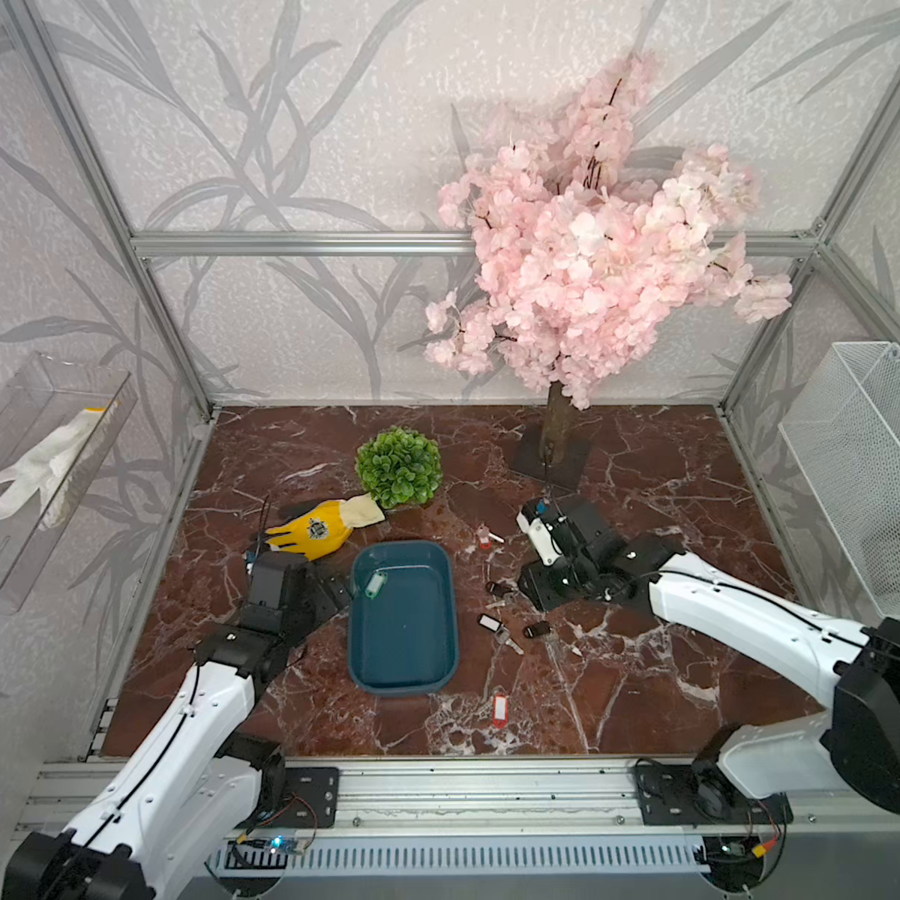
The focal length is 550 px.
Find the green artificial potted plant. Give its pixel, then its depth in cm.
(400, 466), 95.5 cm
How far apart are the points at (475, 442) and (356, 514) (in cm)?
30.1
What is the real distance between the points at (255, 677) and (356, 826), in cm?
31.5
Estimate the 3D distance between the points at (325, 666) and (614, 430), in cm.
74.7
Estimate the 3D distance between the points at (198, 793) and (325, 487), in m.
0.592
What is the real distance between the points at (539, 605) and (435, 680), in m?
0.196
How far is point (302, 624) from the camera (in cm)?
70.7
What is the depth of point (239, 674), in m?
0.556
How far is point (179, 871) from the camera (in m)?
0.500
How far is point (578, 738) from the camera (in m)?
0.803
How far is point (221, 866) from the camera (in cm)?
70.6
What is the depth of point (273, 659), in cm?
59.6
